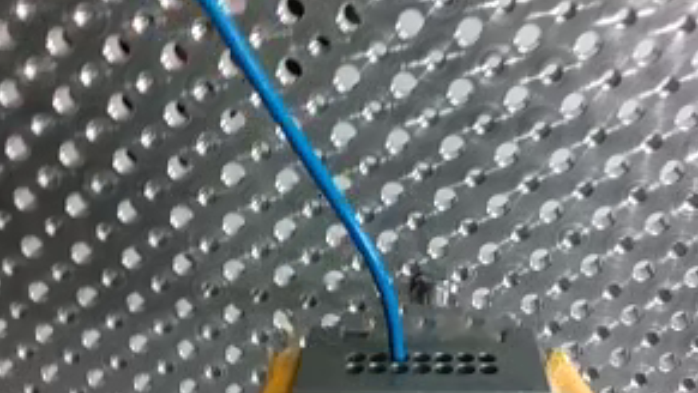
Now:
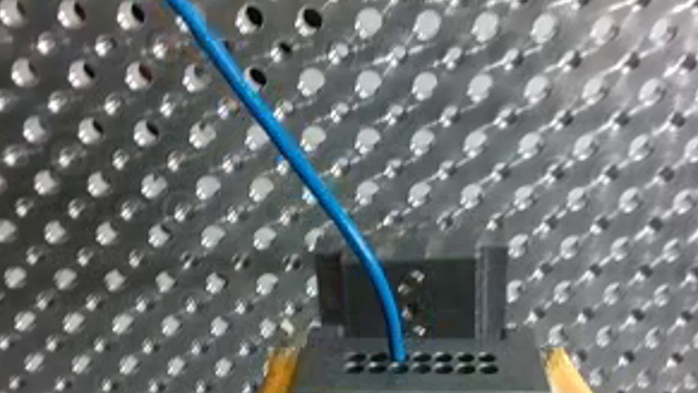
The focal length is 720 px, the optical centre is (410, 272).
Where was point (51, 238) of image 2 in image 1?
[76, 258]
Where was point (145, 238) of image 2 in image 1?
[168, 265]
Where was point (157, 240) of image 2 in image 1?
[180, 268]
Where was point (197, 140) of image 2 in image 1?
[228, 177]
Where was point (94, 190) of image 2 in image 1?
[124, 216]
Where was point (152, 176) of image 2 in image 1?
[181, 207]
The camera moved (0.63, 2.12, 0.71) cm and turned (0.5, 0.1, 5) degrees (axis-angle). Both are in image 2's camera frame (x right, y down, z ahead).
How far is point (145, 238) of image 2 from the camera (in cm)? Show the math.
In image 1: (168, 265)
Lens distortion: small
Without the rotation = (168, 265) rotated by (-0.5, -0.1, -5) degrees = (167, 292)
Disparity in y = 292 - 238 = 54 px
Pixels from centre = 292 - 272 = 20 px
Depth = (focal length × move down - pixels from centre × move ahead) / disparity = (720 × 2.12 - 20 × 0.71) / 54 = (1526.4 - 14.2) / 54 = 1512.2 / 54 = 28.0 cm
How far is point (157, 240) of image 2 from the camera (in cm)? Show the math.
In image 1: (180, 268)
Lens distortion: small
Without the rotation = (180, 268) rotated by (-0.5, -0.1, -5) degrees = (179, 294)
Disparity in y = 294 - 240 = 54 px
Pixels from centre = 294 - 272 = 22 px
Depth = (focal length × move down - pixels from centre × move ahead) / disparity = (720 × 2.12 - 22 × 0.71) / 54 = (1526.4 - 15.62) / 54 = 1510.78 / 54 = 28.0 cm
